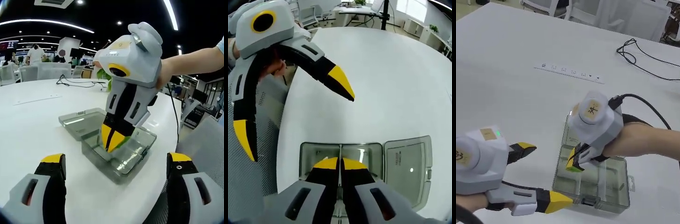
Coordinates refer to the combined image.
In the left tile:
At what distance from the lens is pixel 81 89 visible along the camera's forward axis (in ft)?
2.238

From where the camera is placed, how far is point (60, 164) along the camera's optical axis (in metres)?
0.077

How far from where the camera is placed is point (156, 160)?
22.0 cm

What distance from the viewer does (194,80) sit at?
12.700 feet

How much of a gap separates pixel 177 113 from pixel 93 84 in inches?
31.96

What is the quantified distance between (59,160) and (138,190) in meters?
0.154

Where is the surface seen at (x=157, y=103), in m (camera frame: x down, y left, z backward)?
(-0.070, -0.391, -0.782)

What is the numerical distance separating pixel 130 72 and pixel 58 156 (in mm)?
125

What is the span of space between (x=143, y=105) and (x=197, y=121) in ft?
11.223

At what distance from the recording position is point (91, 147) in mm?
168

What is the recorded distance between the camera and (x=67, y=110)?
14.51 inches

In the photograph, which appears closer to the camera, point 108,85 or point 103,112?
point 103,112

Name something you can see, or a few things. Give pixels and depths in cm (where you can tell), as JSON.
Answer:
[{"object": "white mesh chair", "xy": [210, 158]}, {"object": "box", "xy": [124, 156], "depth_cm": 21.8}]

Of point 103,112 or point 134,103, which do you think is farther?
point 103,112

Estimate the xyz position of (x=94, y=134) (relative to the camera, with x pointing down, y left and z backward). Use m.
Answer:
(0.053, 0.041, -0.222)

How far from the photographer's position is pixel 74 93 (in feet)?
1.907

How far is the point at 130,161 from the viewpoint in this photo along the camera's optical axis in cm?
20.8

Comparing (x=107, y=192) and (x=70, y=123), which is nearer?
(x=107, y=192)
